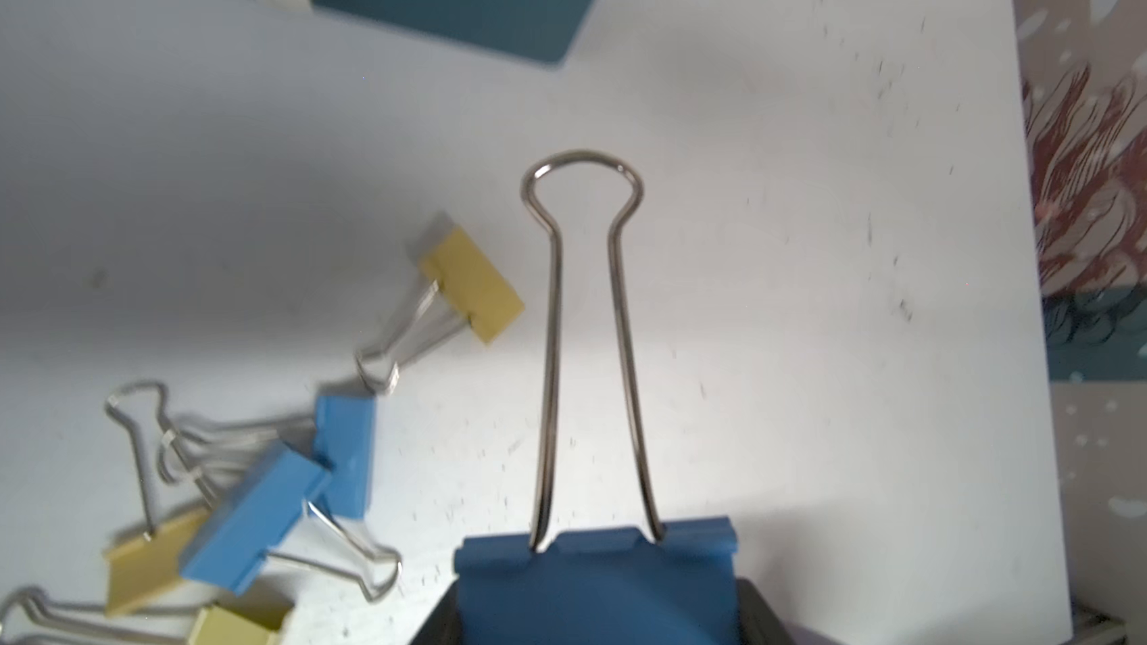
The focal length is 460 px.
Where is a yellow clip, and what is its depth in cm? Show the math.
Location: (456, 267)
Edges: (450, 304), (493, 266)
Size in pixels = √((493 − 450)² + (304 − 266)²) = 57 px
Physical size ≈ 2.8 cm
Depth = focal length × physical size / size in pixels = 460 × 2.8 / 57 = 22.6 cm
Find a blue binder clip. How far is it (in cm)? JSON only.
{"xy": [600, 625], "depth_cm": 8.0}
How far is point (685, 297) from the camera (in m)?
0.29
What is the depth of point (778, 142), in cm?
32.9
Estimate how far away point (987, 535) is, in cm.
38.0
